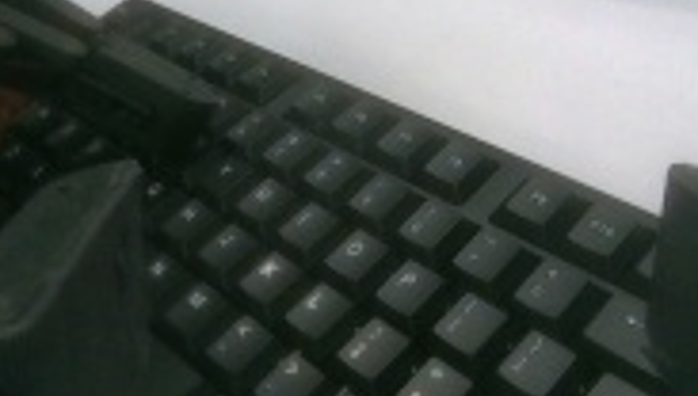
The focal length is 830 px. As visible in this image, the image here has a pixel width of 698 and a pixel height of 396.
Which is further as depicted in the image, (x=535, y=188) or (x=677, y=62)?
(x=677, y=62)

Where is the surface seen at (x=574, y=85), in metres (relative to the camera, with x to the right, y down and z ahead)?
(0.077, -0.039, 0.285)

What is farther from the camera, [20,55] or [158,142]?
[158,142]

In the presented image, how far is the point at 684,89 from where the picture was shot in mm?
273

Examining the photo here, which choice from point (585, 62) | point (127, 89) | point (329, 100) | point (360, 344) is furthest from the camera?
point (585, 62)

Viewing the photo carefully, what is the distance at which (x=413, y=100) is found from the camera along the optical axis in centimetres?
29.7

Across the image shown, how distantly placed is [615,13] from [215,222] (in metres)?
0.17

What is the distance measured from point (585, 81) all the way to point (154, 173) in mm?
148

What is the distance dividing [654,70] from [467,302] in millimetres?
128

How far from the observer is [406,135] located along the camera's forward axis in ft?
0.82

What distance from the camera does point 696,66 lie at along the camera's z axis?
0.917ft

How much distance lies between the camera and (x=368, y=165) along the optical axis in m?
0.25

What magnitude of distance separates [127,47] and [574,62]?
0.503 feet

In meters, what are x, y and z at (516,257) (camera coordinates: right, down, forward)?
(0.042, 0.015, 0.210)

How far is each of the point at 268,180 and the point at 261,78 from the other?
5.3cm

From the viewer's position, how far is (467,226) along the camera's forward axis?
22.3 cm

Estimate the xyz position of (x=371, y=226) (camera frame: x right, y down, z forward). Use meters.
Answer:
(0.006, 0.008, 0.230)

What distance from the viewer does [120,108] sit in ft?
0.82

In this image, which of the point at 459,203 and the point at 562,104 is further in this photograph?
the point at 562,104

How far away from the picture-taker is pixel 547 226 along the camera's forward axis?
21.4 centimetres

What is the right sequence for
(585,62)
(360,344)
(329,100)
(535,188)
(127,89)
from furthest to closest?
1. (585,62)
2. (329,100)
3. (127,89)
4. (535,188)
5. (360,344)

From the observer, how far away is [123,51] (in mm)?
249

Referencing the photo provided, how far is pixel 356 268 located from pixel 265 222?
3.4cm
